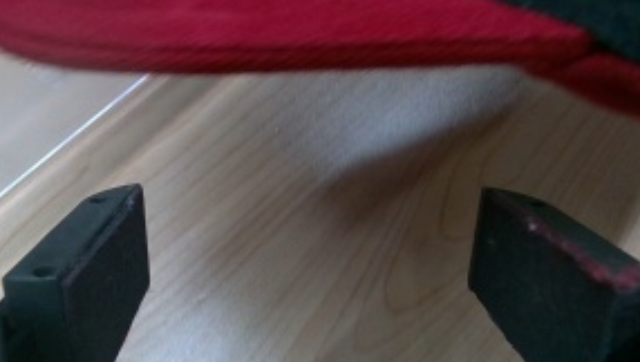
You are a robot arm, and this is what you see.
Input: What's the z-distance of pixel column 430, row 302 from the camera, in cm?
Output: About 14.7 centimetres.
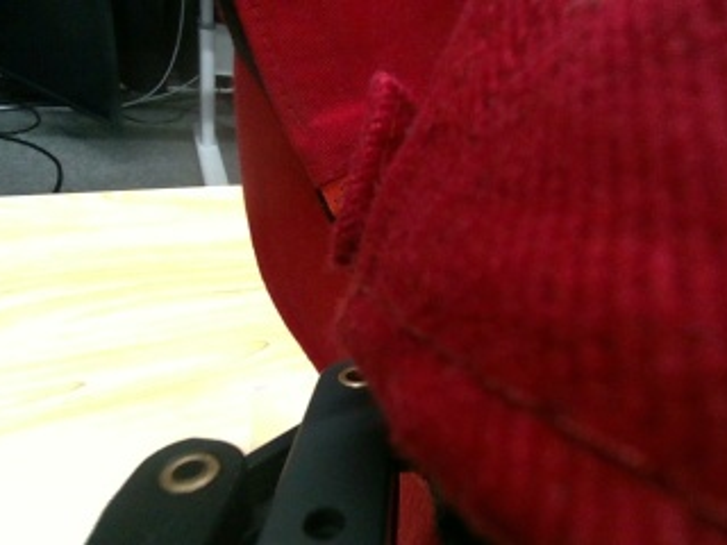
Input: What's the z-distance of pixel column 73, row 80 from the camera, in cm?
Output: About 145.3 centimetres.
